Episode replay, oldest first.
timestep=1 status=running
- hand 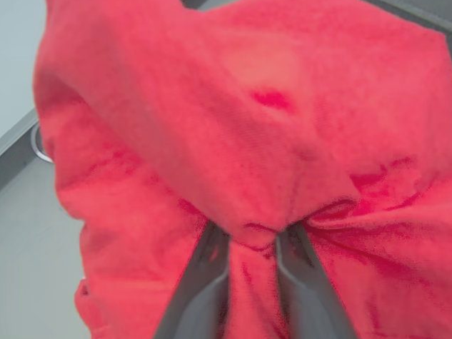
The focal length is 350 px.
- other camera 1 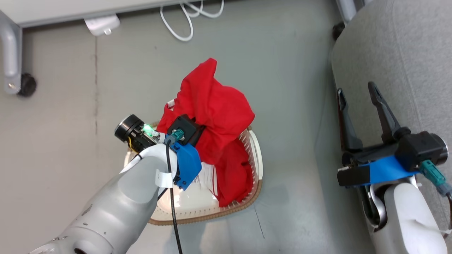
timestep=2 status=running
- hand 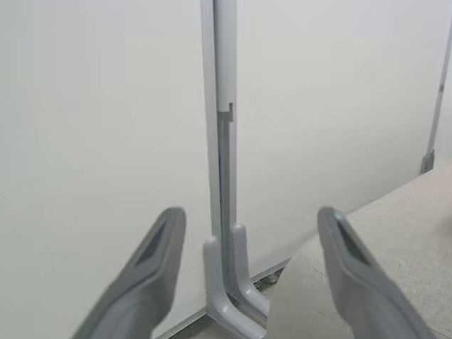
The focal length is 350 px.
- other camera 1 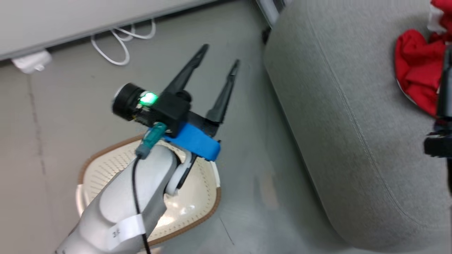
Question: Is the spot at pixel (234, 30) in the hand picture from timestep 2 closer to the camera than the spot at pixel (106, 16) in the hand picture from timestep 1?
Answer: No.

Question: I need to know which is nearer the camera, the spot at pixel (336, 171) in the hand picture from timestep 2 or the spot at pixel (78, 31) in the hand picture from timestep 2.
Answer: The spot at pixel (78, 31) in the hand picture from timestep 2.

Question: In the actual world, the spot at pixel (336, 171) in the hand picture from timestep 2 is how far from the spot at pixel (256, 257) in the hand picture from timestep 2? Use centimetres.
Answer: Around 35.9 centimetres.

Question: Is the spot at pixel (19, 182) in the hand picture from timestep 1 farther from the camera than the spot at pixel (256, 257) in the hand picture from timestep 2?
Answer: No.

